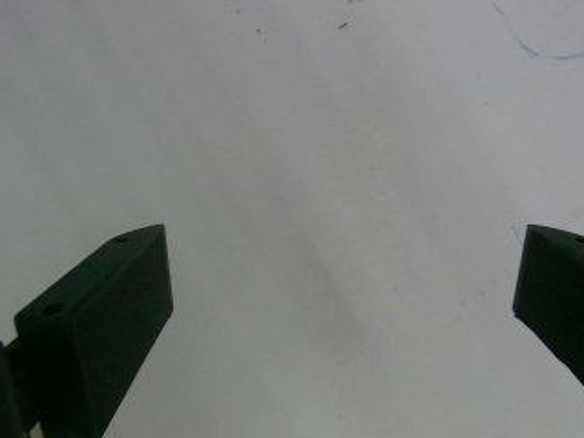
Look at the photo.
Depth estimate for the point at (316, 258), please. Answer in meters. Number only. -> 0.222
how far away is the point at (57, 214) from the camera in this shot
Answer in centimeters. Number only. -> 21.5
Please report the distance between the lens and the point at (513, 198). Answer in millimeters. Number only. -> 227
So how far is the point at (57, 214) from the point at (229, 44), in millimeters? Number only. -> 130
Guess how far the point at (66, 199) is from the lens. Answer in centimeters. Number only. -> 21.5
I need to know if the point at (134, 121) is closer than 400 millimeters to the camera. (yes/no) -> yes
